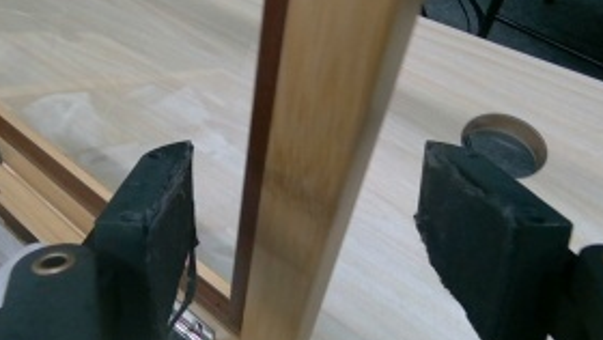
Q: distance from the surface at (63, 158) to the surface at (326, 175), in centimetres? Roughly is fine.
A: roughly 14 centimetres
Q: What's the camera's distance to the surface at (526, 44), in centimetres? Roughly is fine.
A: roughly 125 centimetres
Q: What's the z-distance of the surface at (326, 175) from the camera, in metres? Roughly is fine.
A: roughly 0.09 metres
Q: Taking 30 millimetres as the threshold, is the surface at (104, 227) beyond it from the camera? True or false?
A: true
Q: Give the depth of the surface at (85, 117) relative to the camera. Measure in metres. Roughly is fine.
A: roughly 0.32 metres
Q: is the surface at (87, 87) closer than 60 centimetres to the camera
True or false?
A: true
